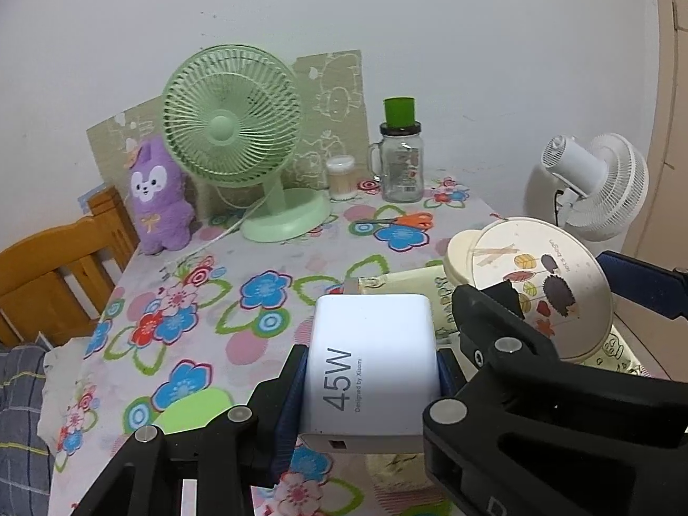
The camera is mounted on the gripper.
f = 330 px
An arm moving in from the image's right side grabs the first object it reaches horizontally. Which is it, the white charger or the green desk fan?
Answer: the white charger
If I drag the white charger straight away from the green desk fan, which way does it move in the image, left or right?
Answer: right
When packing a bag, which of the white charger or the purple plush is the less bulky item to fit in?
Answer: the white charger
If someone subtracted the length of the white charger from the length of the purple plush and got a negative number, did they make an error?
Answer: yes
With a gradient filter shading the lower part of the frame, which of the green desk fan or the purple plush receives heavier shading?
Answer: the purple plush
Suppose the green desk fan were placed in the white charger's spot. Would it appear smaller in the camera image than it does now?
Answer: no
